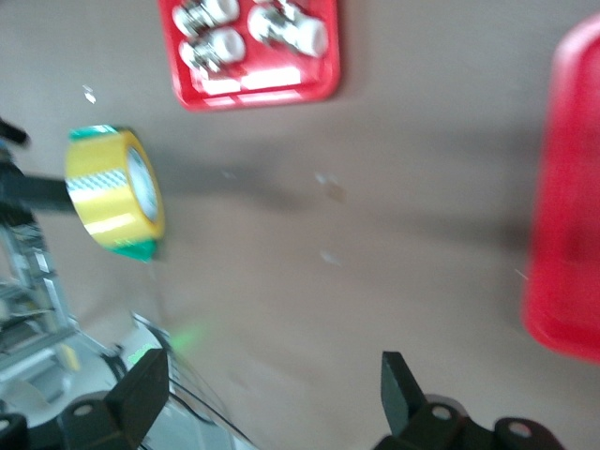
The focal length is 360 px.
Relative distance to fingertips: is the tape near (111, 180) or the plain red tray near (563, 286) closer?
Closest is the tape.
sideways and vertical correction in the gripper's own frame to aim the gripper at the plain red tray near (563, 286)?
It's 0.301 m to the right and 0.033 m down in the gripper's frame.
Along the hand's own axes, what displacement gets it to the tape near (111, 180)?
In the end effector's own frame, reaching the tape near (111, 180) takes a move of 0.194 m to the left, 0.083 m up and 0.239 m forward.
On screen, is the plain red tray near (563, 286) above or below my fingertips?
In the camera image, the plain red tray near (563, 286) is above the fingertips.
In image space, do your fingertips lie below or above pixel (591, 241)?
In the picture, the fingertips are below pixel (591, 241).
